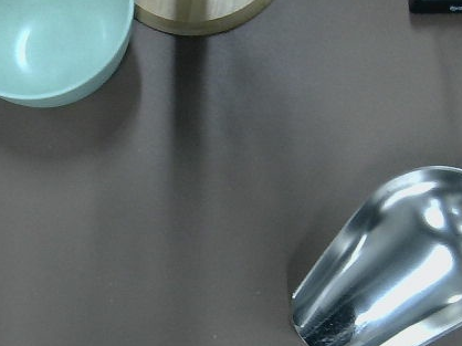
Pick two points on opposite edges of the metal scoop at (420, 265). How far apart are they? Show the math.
True span ≈ 10.0 cm
Opposite edges: (378, 189), (455, 327)
Span in the image = √((455 − 378)² + (327 − 189)²) = 158 px
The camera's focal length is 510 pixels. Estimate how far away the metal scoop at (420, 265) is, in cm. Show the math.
Distance from the camera = focal length × true span ÷ span in the image = 510 × 10.0 ÷ 158 = 32.3 cm
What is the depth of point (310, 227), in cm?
36.5
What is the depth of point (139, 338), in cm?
36.4
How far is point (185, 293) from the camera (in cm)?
36.6
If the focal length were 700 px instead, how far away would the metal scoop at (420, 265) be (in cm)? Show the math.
Distance from the camera = focal length × true span ÷ span in the image = 700 × 10.0 ÷ 158 = 44.3 cm
